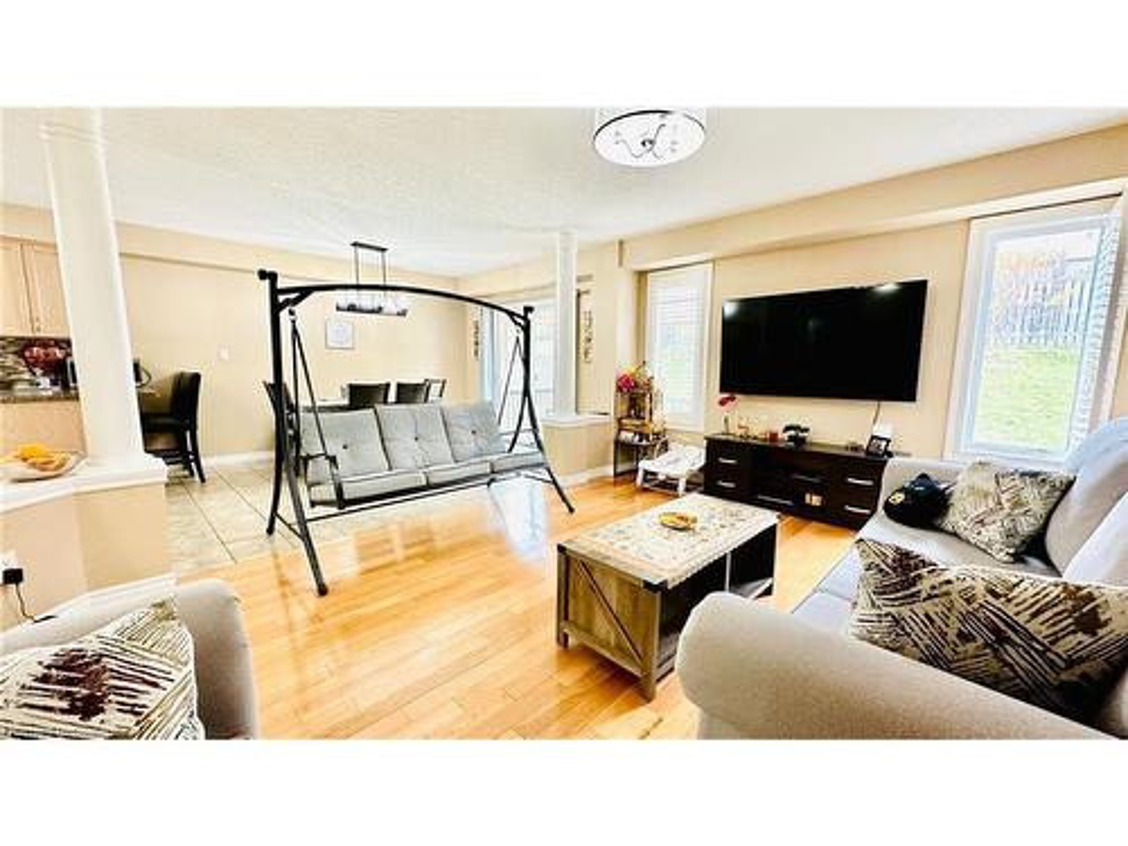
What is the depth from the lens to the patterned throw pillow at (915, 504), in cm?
187.8
